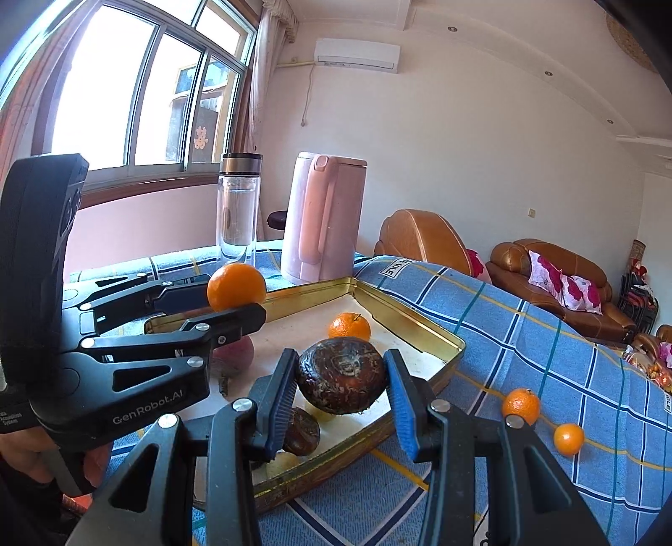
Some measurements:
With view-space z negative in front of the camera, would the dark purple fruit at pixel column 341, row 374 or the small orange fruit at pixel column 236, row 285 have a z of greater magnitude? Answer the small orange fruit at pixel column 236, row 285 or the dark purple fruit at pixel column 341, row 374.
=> The small orange fruit.
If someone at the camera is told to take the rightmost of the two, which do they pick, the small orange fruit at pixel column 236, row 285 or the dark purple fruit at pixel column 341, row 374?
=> The dark purple fruit.
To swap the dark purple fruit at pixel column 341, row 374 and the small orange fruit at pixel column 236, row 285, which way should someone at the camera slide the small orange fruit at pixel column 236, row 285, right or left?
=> Right.
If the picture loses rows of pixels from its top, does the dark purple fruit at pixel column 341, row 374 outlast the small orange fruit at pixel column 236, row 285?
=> Yes.
